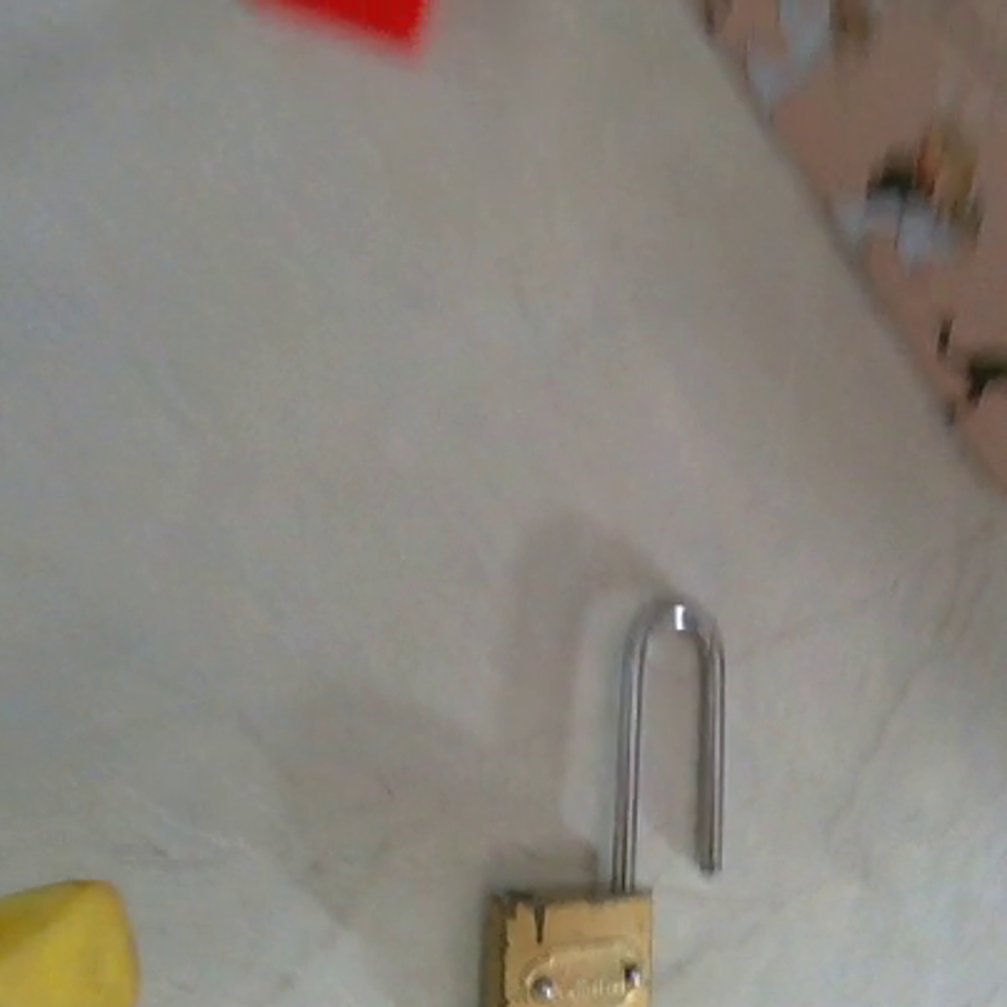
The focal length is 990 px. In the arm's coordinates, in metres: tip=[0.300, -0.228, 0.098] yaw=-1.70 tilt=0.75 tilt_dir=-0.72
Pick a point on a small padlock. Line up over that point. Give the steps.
Small padlock: at (565, 965)
Where the gripper would land: (362, 838)
Error right in the picture ~ 0.033 m
Error up in the picture ~ -0.023 m
Picture right, in the arm's axes = (cos(yaw), sin(yaw)) = (cos(-1.70), sin(-1.70)) = (-0.129, -0.992)
Picture up, in the arm's axes = (-sin(yaw), cos(yaw)) = (0.992, -0.129)
Move = error right * picture right + error up * picture up = 0.033 * (-0.129, -0.992) + (-0.023) * (0.992, -0.129) = (-0.027, -0.030) m
New position = tip + move = (0.300, -0.228) + (-0.027, -0.030) = (0.273, -0.258) m
Length of the move = sqrt((-0.027)**2 + (-0.030)**2) = 0.040 m
Lined up already (within 0.02 m)? 0.040 >= 0.02, so no
